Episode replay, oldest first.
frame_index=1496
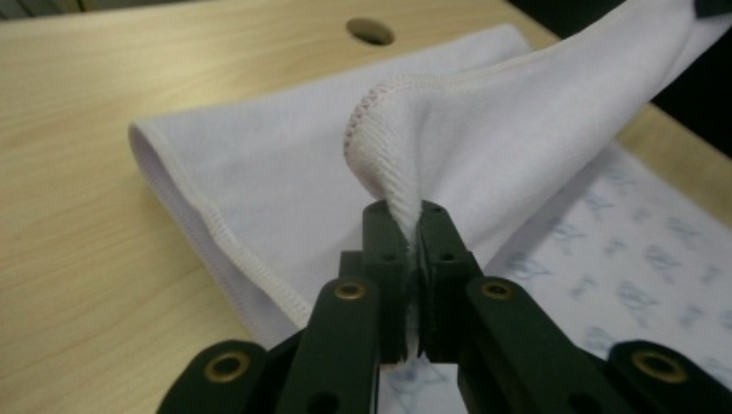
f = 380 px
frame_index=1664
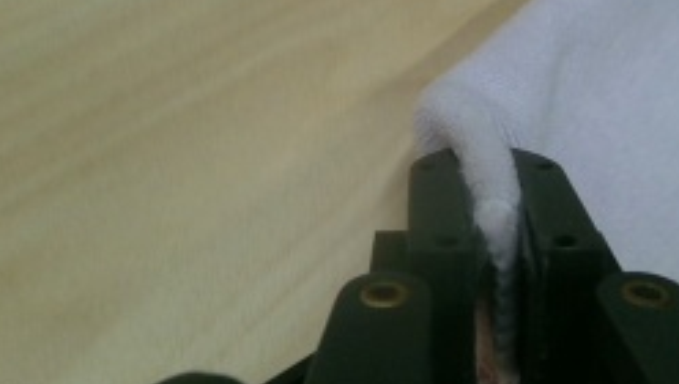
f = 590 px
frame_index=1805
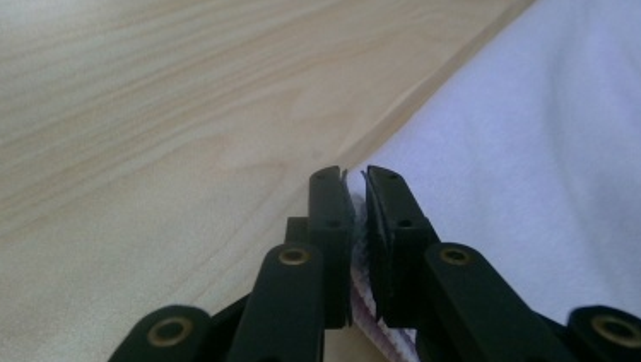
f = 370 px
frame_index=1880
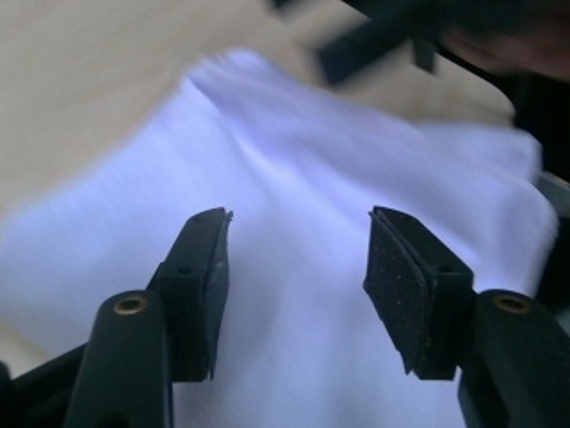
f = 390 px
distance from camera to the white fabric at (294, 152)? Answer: Approximately 216 mm
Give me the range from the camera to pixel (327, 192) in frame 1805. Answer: Approximately 91 mm
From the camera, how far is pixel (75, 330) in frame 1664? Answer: Approximately 109 mm
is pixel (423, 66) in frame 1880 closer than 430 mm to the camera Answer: Yep
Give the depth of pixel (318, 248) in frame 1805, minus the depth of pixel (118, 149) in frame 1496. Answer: -137 mm
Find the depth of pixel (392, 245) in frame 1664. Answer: Approximately 84 mm
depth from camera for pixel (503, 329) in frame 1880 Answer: Approximately 64 mm
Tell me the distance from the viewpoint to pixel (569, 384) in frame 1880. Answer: Approximately 54 mm
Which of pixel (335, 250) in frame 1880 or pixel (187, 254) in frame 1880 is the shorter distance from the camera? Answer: Pixel (187, 254) in frame 1880
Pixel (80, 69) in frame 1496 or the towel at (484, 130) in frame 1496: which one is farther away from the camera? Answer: Pixel (80, 69) in frame 1496
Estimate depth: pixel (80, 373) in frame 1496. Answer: Approximately 149 mm
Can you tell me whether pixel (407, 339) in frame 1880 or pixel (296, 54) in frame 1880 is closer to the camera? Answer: Pixel (407, 339) in frame 1880
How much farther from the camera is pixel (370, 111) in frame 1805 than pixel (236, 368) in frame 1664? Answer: 50 mm
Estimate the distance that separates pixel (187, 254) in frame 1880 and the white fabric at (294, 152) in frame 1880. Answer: Approximately 145 mm
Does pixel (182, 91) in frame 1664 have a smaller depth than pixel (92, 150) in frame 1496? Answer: Yep
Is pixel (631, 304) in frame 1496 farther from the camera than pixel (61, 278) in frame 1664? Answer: Yep
